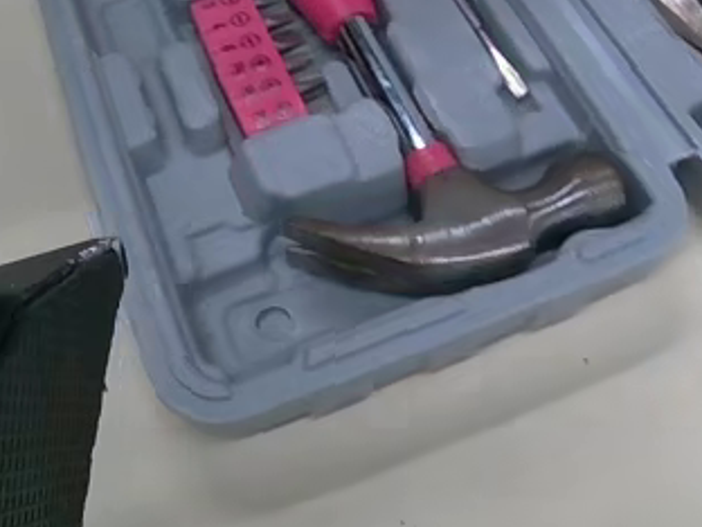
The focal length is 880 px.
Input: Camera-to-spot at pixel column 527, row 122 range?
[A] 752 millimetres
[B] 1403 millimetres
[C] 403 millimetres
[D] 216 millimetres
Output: D
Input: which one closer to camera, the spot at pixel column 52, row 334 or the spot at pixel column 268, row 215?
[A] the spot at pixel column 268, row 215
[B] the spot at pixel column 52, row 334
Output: B
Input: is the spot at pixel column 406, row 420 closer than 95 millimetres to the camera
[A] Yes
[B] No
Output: B
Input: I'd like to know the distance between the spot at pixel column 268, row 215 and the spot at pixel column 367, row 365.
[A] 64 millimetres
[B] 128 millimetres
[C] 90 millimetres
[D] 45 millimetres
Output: D
